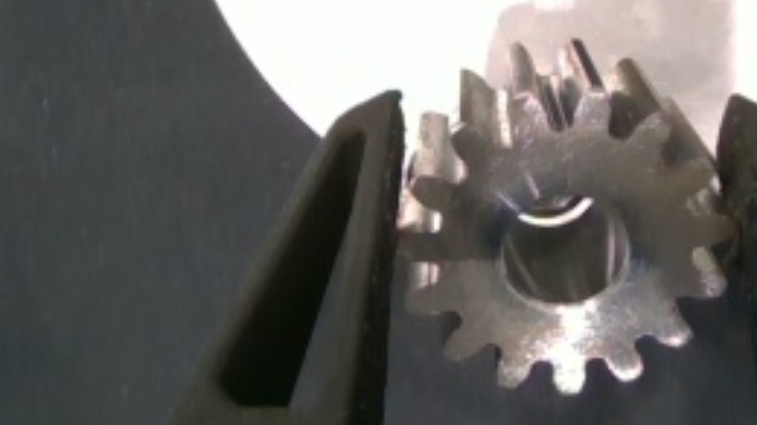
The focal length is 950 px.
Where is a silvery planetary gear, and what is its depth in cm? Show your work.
Pixel: (569, 225)
Edges: (566, 48), (566, 391)
Size in pixels = 391 - 48 = 343 px
Actual size ≈ 4.6 cm
Distance = focal length * actual size / size in pixels = 950 * 4.6 / 343 = 12.7 cm
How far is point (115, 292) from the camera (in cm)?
17.6
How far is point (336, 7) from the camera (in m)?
0.160
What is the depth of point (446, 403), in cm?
17.9
